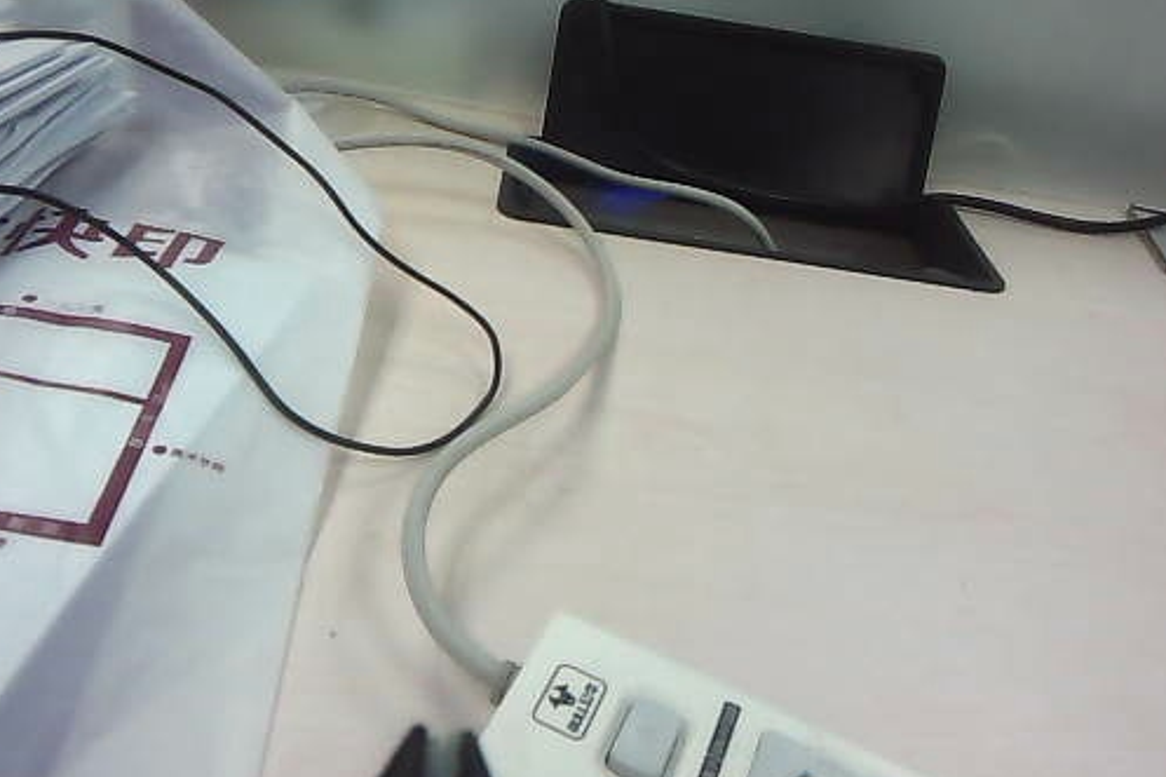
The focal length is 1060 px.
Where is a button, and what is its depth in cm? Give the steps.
Location: (643, 752)
Endpoints: (617, 730), (673, 755)
Span in the image = √((673 - 617)² + (755 - 730)²) = 61 px
True span ≈ 1.3 cm
Distance from the camera = focal length · true span / span in the image = 1060 · 1.3 / 61 = 22.6 cm
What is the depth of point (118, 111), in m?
0.433
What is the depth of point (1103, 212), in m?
0.653
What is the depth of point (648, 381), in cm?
42.4
